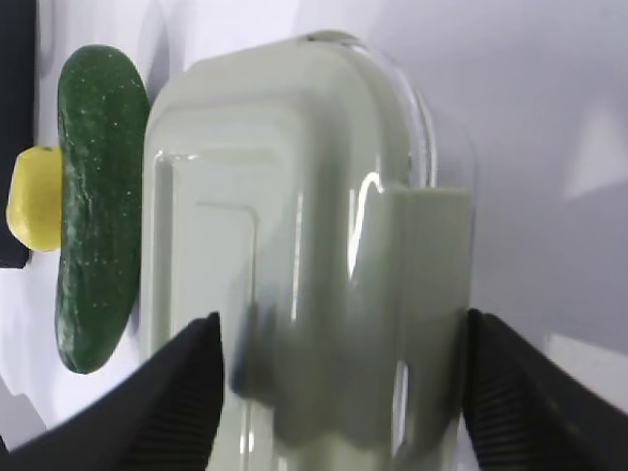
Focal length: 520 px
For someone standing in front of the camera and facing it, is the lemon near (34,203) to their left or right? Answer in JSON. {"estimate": "right"}
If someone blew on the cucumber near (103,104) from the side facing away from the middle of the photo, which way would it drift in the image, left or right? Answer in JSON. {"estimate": "right"}
